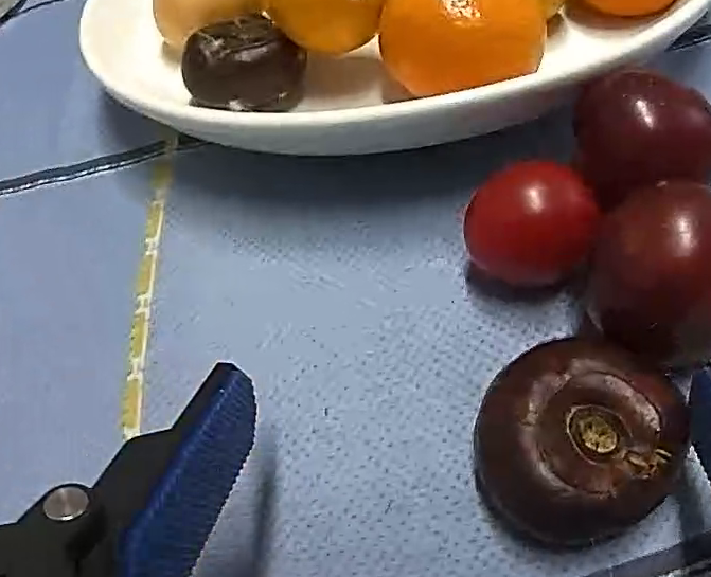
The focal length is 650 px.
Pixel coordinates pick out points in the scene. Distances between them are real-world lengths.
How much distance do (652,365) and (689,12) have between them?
10.4 cm

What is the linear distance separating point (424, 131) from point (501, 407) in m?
0.072

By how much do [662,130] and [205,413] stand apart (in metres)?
0.115

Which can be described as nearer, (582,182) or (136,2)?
(582,182)

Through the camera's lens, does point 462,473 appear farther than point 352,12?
No

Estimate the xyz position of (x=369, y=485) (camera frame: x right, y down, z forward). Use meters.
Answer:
(0.002, 0.043, 0.139)

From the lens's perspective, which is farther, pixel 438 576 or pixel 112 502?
pixel 438 576

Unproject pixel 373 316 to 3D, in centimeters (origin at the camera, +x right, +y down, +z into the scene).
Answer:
(0.4, 0.7, 16.4)

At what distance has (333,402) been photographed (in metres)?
0.153

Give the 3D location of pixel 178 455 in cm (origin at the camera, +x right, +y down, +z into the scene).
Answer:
(-2.7, 2.5, 9.4)

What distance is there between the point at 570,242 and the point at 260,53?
11.2 centimetres

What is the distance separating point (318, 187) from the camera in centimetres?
19.4

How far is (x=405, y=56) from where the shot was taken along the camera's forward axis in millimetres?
169

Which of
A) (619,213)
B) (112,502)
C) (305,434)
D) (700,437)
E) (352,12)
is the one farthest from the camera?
(352,12)

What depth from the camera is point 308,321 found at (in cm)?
16.7

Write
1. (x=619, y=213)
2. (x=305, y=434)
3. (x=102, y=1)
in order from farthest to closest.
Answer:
1. (x=102, y=1)
2. (x=305, y=434)
3. (x=619, y=213)

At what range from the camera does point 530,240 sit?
5.46 inches

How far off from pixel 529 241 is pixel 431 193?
0.167 ft

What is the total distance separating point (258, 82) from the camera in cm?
19.1

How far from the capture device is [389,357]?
0.512 feet

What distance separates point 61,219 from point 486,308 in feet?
0.482

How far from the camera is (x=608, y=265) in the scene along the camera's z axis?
0.403 ft

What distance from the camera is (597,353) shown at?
123 mm
